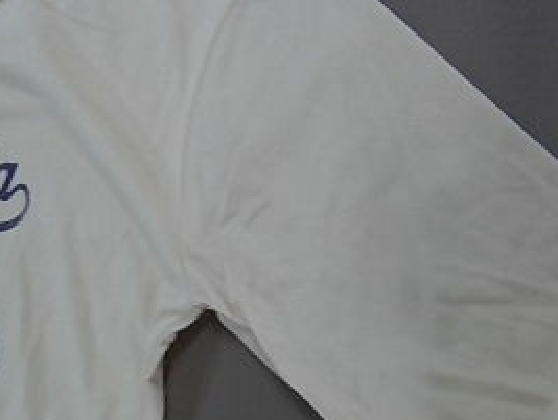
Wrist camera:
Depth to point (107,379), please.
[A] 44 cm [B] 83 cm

A

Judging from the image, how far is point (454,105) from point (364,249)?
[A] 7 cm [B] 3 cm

A

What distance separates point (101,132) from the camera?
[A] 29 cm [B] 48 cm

B

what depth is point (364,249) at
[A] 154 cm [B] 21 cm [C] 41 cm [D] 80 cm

C

